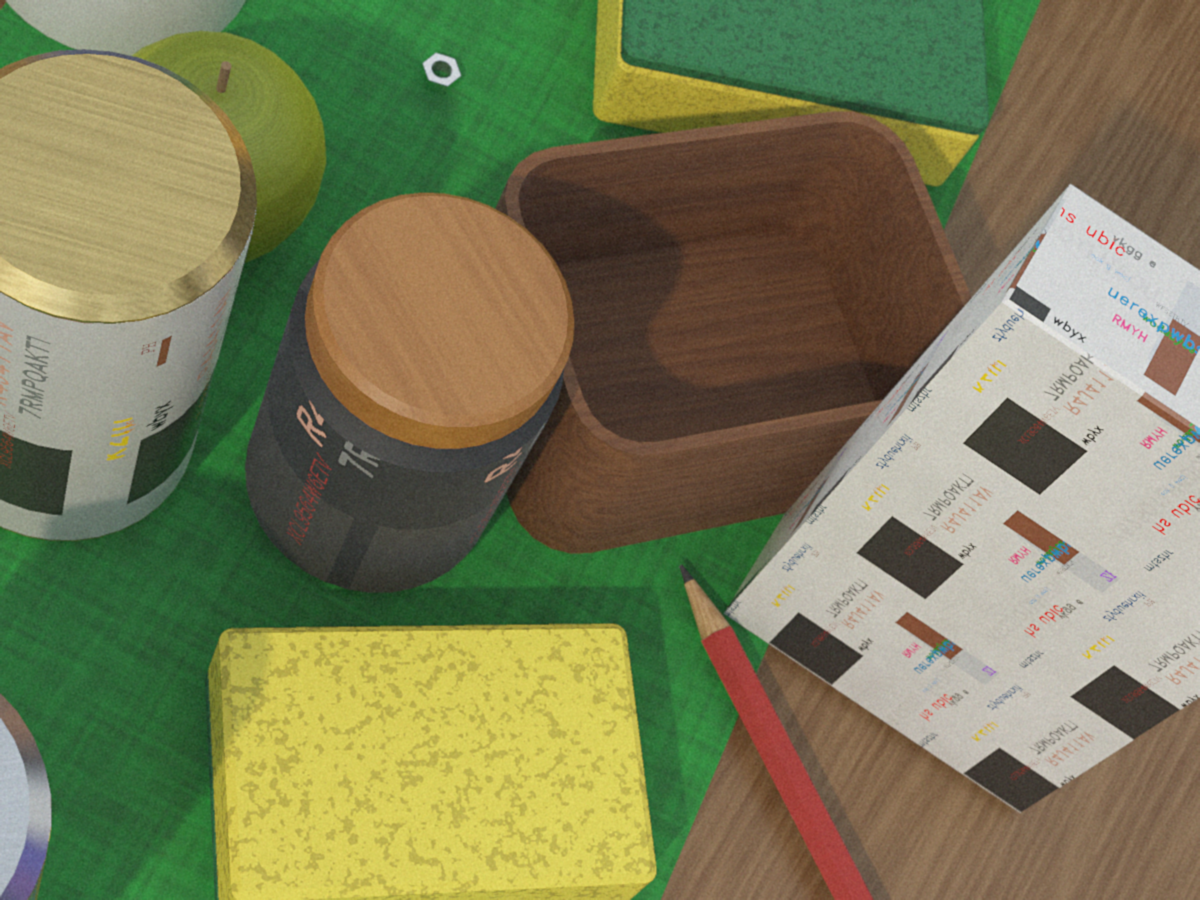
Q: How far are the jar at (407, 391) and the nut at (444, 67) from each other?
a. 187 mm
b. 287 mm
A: a
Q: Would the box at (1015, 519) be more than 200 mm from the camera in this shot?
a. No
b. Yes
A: b
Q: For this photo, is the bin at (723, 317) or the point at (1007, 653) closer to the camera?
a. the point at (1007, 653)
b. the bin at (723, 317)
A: a
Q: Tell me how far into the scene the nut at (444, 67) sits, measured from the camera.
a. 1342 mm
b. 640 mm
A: b
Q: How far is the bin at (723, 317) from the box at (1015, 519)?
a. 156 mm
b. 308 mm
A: a
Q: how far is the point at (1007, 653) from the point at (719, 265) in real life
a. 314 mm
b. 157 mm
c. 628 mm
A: b
